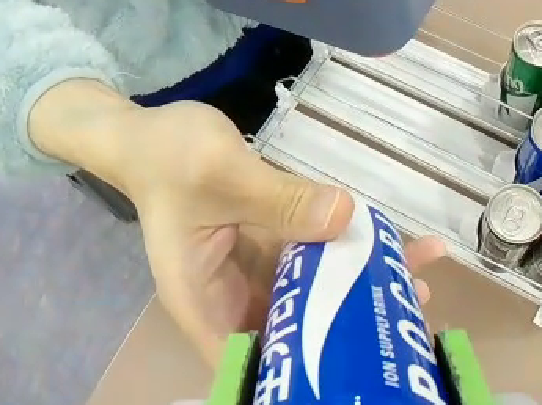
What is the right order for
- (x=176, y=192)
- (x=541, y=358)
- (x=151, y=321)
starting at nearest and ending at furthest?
(x=176, y=192), (x=541, y=358), (x=151, y=321)

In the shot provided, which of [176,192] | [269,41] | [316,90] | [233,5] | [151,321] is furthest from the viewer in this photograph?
[269,41]

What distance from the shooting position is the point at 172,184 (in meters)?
0.20

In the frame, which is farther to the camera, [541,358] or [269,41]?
[269,41]

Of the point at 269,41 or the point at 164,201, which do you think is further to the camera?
the point at 269,41

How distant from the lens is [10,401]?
5.209 ft

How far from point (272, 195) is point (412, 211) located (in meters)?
0.41

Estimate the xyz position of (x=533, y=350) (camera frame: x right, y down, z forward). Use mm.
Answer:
(254, 150, 501)

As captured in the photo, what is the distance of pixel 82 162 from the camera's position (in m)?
0.25

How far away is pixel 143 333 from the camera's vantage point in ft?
1.98

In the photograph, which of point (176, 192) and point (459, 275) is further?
point (459, 275)

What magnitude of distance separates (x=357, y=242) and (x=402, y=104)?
47.2cm

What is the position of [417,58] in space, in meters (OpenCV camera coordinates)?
(0.169, -0.169, 0.630)

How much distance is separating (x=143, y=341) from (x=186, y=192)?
44.6 centimetres

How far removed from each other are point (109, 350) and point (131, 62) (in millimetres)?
1203

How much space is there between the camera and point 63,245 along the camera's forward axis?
172.7 centimetres

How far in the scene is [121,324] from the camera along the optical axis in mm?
1594

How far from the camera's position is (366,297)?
5.58 inches

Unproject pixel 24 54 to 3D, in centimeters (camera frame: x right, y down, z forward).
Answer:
(-13.6, -7.8, 28.1)

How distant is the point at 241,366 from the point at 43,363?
169.9 cm

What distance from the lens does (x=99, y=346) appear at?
1.59m

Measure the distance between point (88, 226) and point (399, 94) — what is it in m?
1.34

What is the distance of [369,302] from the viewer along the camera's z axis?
140mm
